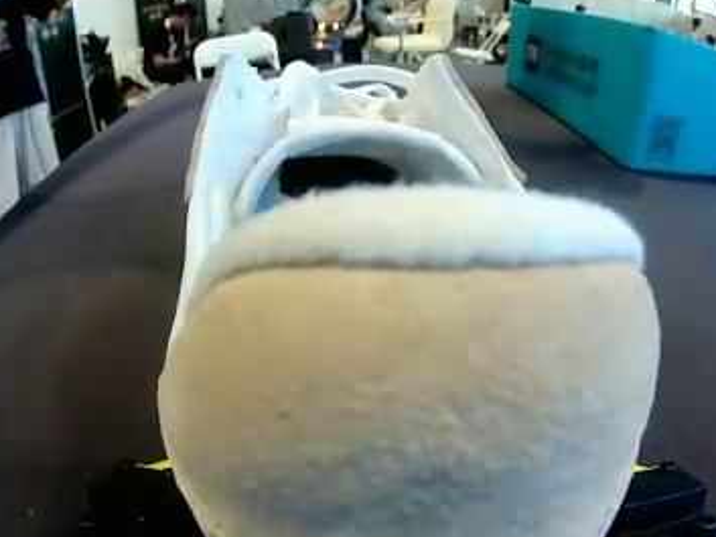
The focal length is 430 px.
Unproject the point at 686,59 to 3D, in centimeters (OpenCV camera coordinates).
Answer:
(28.6, -19.5, 26.4)

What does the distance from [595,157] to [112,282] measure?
16.48 inches

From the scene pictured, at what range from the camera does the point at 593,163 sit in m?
0.35

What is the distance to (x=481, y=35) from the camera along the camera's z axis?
4.43 meters

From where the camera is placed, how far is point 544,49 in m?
0.47

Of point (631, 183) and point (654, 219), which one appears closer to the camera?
point (654, 219)

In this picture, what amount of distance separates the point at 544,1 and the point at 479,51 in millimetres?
2219

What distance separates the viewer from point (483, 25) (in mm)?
4721

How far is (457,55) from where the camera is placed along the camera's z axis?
11.331ft

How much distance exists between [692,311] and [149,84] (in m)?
4.39

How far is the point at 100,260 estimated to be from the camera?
25.3 cm

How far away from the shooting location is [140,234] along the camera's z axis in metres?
0.28

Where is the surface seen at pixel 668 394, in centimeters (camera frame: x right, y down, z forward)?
(13.2, 5.3, 14.2)

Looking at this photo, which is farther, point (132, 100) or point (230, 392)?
point (132, 100)

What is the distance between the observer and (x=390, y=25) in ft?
9.36

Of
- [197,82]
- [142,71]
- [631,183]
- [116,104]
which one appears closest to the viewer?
[631,183]

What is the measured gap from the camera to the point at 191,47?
3292 mm

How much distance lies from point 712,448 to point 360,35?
3498 mm

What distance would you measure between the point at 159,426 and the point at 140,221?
19.2 cm

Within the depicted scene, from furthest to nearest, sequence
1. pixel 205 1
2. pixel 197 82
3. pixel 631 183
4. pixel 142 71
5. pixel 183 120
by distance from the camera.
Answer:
1. pixel 205 1
2. pixel 142 71
3. pixel 197 82
4. pixel 183 120
5. pixel 631 183

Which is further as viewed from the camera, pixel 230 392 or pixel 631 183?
pixel 631 183

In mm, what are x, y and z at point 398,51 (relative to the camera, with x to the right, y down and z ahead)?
(241, -1450, 2581)

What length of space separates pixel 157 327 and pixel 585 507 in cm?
20.1
